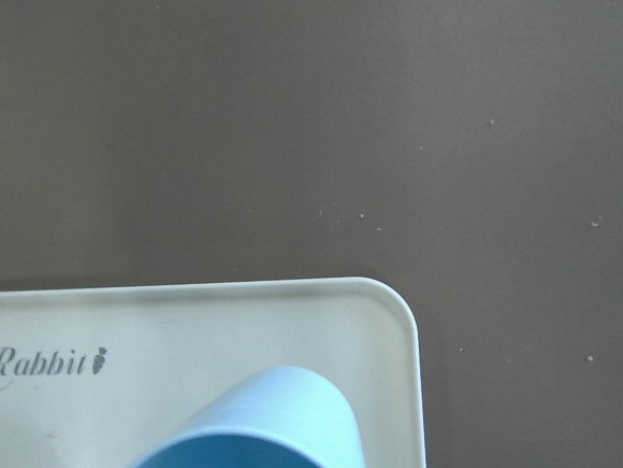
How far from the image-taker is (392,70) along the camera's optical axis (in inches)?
11.95

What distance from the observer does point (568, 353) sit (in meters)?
0.279

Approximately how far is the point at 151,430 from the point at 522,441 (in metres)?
0.219

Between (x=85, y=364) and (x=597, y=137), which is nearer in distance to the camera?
(x=597, y=137)

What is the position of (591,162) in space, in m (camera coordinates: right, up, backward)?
(0.163, 0.041, -0.285)

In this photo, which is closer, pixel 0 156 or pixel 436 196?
pixel 436 196

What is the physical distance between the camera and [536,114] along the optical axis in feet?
0.955

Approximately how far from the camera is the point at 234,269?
307mm

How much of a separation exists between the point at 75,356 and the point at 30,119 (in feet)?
0.513

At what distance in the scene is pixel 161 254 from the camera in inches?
12.31

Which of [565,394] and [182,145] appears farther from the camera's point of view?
[182,145]

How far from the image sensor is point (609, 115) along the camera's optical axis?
28.6cm

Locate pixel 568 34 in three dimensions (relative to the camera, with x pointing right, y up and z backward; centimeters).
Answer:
(15.3, 11.8, -29.2)

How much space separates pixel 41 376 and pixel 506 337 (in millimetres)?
286

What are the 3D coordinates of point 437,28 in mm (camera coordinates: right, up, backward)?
(77, 125, -302)

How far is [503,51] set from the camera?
0.296 metres

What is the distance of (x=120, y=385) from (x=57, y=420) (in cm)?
4.7

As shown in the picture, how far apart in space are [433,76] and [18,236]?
28.1 cm

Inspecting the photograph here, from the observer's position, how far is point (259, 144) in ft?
1.019

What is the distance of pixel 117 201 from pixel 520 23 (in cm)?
27.1

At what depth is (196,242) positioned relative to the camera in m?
0.311
